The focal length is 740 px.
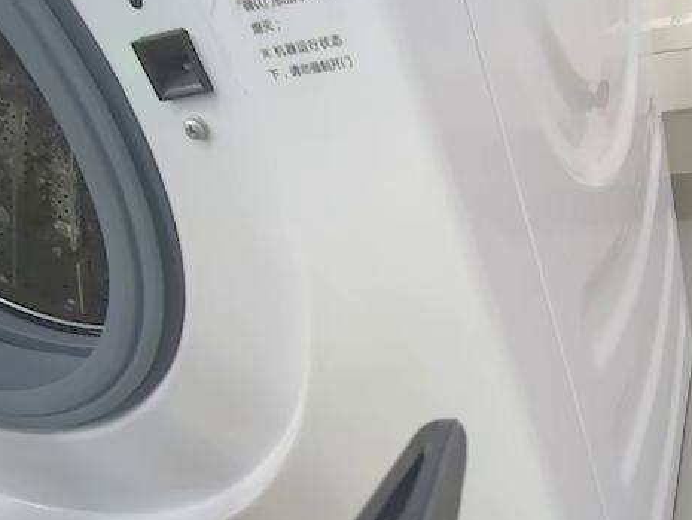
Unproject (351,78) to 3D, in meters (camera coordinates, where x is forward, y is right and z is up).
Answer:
(0.240, 0.003, 0.056)

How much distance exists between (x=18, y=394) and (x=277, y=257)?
0.714 feet

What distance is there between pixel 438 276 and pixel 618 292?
19.3 cm

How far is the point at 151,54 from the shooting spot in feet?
0.96

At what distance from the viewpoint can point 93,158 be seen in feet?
1.08

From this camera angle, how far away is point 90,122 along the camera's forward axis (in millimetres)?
322

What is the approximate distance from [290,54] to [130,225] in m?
0.13

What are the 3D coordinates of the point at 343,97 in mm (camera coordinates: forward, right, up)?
(245, 1, 51)

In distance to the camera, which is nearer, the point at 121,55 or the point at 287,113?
the point at 287,113

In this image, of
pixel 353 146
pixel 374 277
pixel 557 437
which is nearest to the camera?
pixel 353 146

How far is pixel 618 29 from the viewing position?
44.0 centimetres

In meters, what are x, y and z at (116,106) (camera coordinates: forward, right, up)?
(0.318, -0.081, 0.057)

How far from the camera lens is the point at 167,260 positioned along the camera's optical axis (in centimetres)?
35.4

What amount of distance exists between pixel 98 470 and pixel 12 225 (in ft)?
0.63

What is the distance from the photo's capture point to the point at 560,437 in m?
0.32

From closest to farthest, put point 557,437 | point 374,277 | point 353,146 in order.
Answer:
point 353,146, point 374,277, point 557,437

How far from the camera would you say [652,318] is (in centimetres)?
50.5

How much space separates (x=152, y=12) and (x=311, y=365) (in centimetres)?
14.0

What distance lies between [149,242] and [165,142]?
50 millimetres

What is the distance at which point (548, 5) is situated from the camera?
325 mm

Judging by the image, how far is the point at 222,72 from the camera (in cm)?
28.2

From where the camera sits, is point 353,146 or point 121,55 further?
point 121,55
